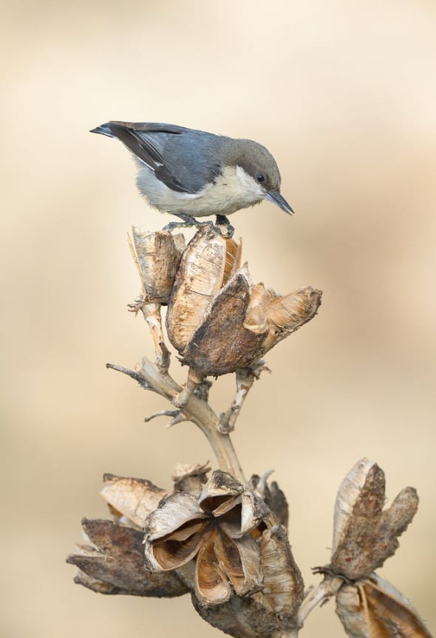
(1) How long is the brown papery pod @ 199,283 in actual size? A rough figure will do.
Solution: Best guess, 6 cm.
(2) The dried flower husk @ 209,537 — depth? A rough figure will do.
Solution: The dried flower husk @ 209,537 sits about 59 cm away.
(3) Determine whether the dried flower husk @ 209,537 is wider than 10 cm. Return a boolean.
Solution: False
(4) Depth estimate for the seed pod cluster @ 228,309, please. A rough figure will do.
Solution: Around 60 cm.
(5) Please give distance of the brown papery pod @ 199,283 from the seed pod cluster @ 228,309. A rough figure will do.
Solution: Looks like 3 cm.
